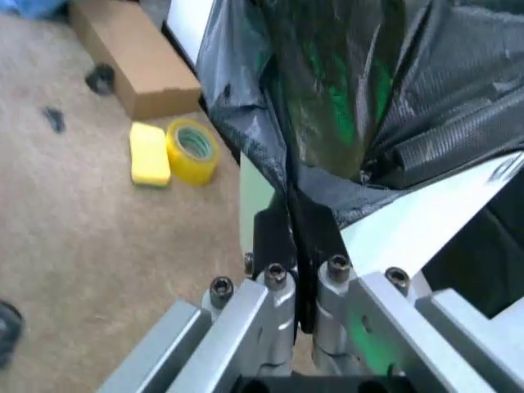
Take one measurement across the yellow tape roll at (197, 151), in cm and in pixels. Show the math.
Physical size ~ 12.1 cm
Endpoints: (167, 151), (219, 151)
Size in the image = 219 - 167 = 52 px
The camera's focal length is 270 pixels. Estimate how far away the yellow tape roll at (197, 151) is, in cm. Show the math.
Depth = focal length * physical size / size in the image = 270 * 12.1 / 52 = 62.8 cm
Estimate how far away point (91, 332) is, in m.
0.34
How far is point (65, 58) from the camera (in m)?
0.57
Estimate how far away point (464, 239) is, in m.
0.39
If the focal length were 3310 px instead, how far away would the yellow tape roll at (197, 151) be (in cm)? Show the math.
Depth = focal length * physical size / size in the image = 3310 * 12.1 / 52 = 770.2 cm
